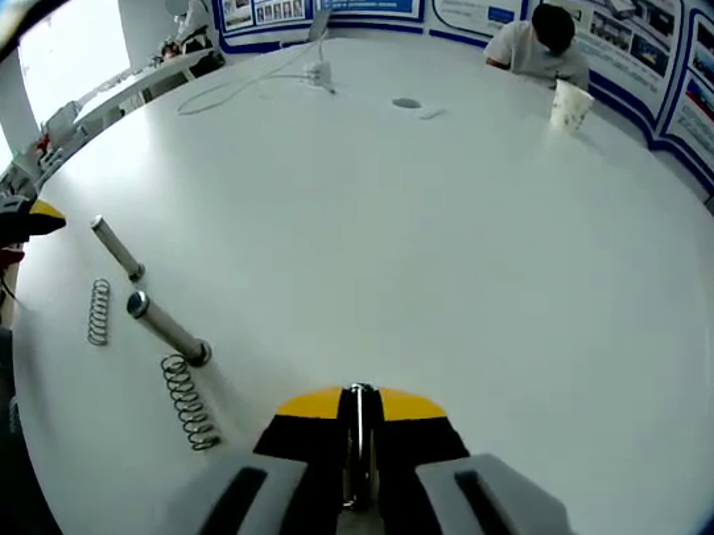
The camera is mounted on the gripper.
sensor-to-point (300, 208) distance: 20.0 cm
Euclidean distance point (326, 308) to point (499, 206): 15.8 cm
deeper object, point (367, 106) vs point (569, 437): point (367, 106)
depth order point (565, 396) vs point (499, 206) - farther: point (499, 206)
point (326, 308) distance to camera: 15.1 cm
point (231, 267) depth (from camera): 16.8 cm
